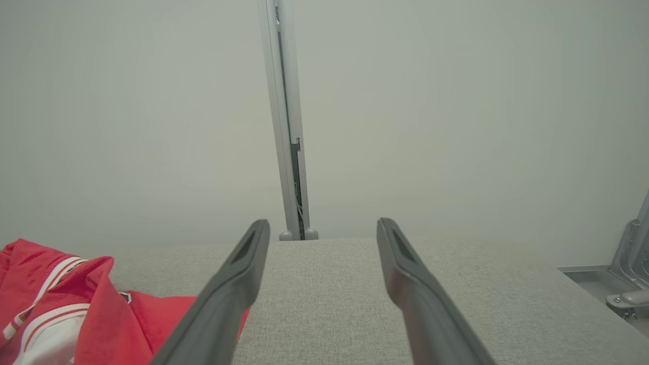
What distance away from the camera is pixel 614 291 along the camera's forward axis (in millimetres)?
729

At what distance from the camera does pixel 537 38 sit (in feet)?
2.003

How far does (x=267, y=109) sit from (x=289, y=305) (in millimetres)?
496

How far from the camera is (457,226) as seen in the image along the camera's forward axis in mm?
755

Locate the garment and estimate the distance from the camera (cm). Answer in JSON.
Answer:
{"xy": [55, 306], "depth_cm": 22.9}

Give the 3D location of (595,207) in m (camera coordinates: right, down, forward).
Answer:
(0.757, 0.069, 0.729)

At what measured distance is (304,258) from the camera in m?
0.397

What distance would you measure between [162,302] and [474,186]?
29.07 inches

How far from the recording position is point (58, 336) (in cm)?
20.8

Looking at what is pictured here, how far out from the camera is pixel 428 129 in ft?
2.220

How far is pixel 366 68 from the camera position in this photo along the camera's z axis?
63.8cm

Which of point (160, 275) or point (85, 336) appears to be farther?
point (160, 275)

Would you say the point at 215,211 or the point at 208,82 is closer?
the point at 208,82

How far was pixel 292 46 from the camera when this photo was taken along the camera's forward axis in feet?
2.060

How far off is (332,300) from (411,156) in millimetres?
497

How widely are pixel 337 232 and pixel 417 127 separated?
35.4cm

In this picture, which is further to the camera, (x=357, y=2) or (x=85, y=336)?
(x=357, y=2)

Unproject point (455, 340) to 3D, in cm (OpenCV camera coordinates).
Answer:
(3.0, 3.6, 5.8)
